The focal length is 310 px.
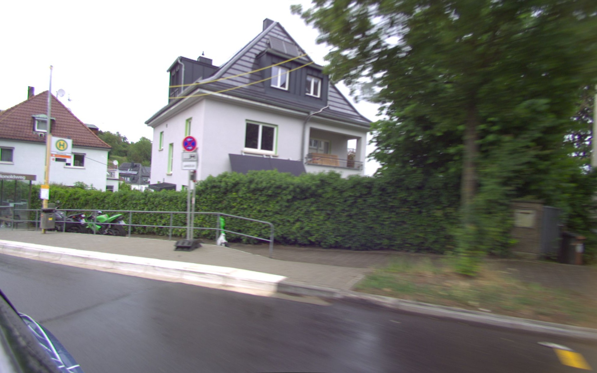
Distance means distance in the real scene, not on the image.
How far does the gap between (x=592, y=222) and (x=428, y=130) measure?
671 cm

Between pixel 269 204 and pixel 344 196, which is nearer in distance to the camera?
pixel 344 196

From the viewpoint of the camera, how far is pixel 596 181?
9974 millimetres

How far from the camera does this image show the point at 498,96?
4.62 m

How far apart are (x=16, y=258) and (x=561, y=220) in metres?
14.2

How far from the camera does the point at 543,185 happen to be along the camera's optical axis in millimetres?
7706

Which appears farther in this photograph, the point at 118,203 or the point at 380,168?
the point at 118,203

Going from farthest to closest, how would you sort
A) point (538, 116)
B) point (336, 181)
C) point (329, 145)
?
point (329, 145) > point (336, 181) > point (538, 116)

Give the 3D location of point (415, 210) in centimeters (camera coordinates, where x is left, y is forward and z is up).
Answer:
(-347, 884, -70)

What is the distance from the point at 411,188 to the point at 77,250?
9.06 metres

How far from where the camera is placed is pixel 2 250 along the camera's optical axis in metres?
8.72

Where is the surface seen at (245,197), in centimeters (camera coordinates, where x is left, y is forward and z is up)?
(168, 1078, -41)

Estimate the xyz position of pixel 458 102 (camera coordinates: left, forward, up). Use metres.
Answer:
(-2.63, 4.96, 1.29)

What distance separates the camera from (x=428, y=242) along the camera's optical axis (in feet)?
28.1

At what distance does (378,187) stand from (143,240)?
29.8 ft

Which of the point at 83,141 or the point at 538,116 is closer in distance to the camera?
the point at 538,116

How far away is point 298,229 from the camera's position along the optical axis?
33.4 ft

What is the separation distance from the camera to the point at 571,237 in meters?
8.85

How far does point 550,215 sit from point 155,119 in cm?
1898

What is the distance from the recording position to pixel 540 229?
7473 millimetres

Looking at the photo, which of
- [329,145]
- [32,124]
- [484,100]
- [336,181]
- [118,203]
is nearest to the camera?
[484,100]

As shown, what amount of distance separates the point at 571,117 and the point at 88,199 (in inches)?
732

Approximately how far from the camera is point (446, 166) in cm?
914
